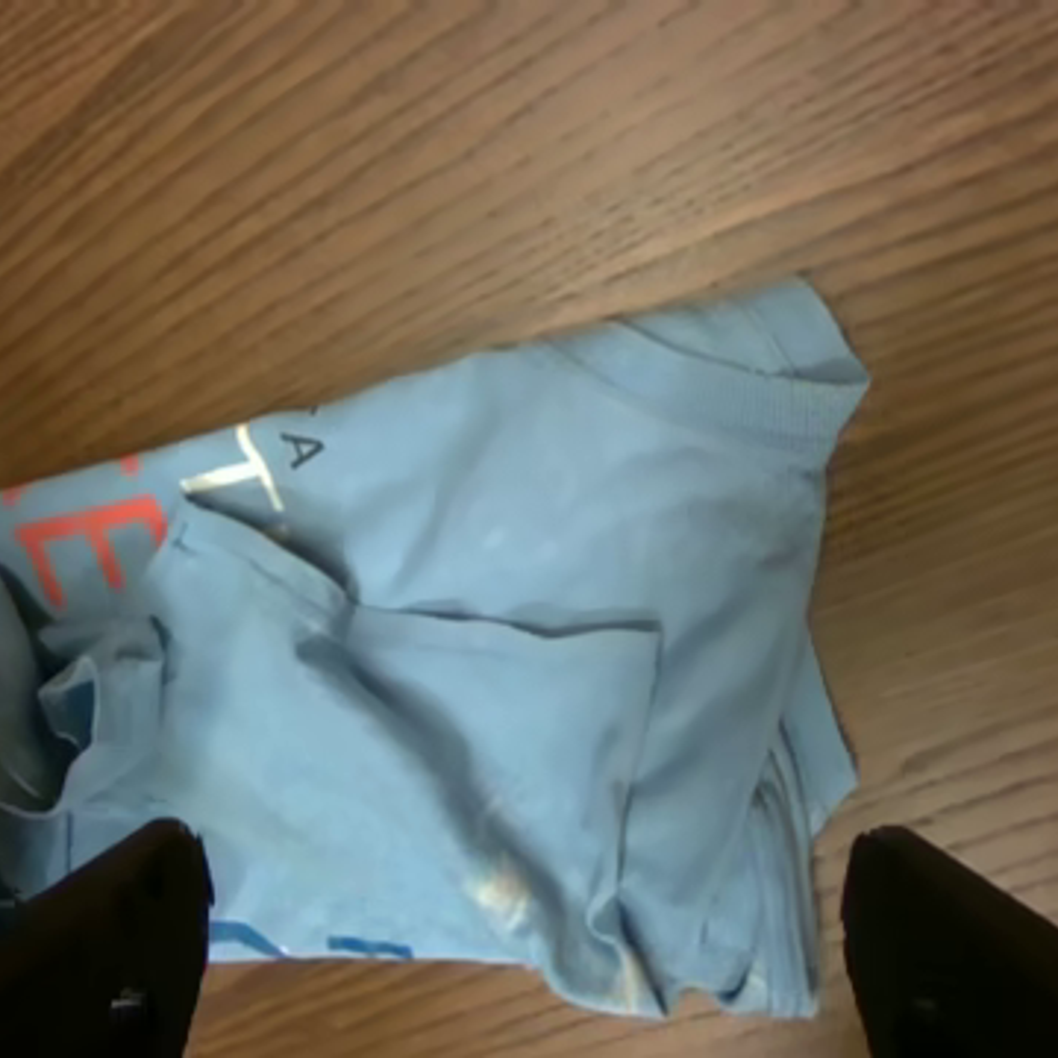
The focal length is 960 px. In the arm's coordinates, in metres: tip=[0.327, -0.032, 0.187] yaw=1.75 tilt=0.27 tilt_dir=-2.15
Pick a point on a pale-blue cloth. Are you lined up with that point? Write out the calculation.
Pale-blue cloth: pixel (392, 633)
Spot straight below the gripper: (654, 498)
Offset right in the picture ~ -0.080 m
Offset up in the picture ~ -0.048 m
Picture right, in the arm's axes = (cos(yaw), sin(yaw)) = (cos(1.75), sin(1.75)) = (-0.178, 0.984)
Picture up, in the arm's axes = (-sin(yaw), cos(yaw)) = (-0.984, -0.178)
Move = offset right * picture right + offset up * picture up = -0.080 * (-0.178, 0.984) + (-0.048) * (-0.984, -0.178) = (0.061, -0.070) m
Goal = tip + move = (0.327, -0.032) + (0.061, -0.070) = (0.388, -0.102) m
Distance to move = sqrt(0.061**2 + (-0.070)**2) = 0.093 m
Lined up (within 0.02 m)? 0.093 >= 0.02, so no
